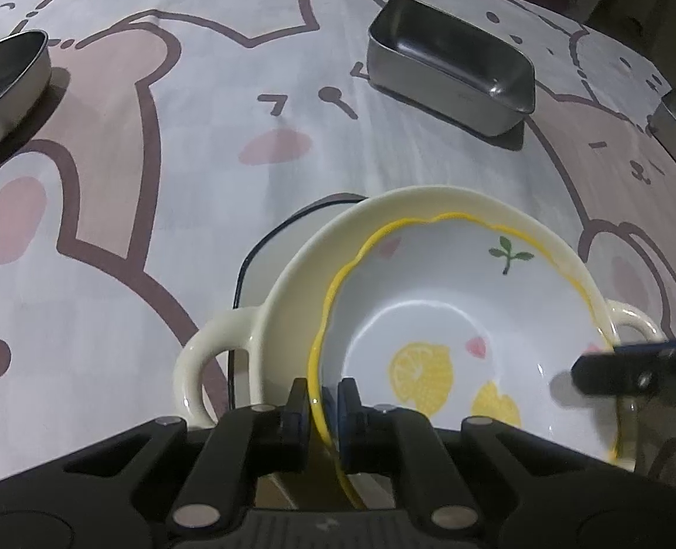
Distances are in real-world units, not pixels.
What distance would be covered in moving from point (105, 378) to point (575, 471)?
198 millimetres

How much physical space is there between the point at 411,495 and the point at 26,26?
1.541 ft

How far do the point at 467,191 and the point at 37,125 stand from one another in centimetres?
28.3

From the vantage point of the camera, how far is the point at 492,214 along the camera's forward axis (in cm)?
19.5

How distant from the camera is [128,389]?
187 mm

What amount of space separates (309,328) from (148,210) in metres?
0.13

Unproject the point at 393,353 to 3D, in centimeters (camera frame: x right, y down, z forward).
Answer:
(2.4, 3.4, 18.5)

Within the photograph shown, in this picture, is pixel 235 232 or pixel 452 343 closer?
pixel 452 343

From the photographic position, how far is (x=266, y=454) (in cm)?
9.5

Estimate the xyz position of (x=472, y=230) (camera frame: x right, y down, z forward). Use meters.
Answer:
(0.061, -0.020, 0.193)

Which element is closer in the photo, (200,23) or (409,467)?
(409,467)

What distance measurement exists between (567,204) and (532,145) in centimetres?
6.2

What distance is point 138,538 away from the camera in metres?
0.05

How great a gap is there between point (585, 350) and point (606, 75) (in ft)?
1.59

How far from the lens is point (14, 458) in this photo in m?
0.15

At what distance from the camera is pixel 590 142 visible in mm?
371

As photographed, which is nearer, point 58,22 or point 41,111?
point 41,111

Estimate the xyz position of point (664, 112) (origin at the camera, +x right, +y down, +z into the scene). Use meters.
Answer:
(0.400, -0.200, 0.397)

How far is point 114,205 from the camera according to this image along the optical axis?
0.750 ft

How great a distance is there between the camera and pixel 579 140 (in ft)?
1.20

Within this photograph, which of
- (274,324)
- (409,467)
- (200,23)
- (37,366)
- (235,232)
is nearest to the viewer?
(409,467)

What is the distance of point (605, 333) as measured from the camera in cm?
18.4

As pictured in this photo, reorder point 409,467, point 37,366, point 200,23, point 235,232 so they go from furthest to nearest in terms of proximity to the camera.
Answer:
1. point 200,23
2. point 235,232
3. point 37,366
4. point 409,467
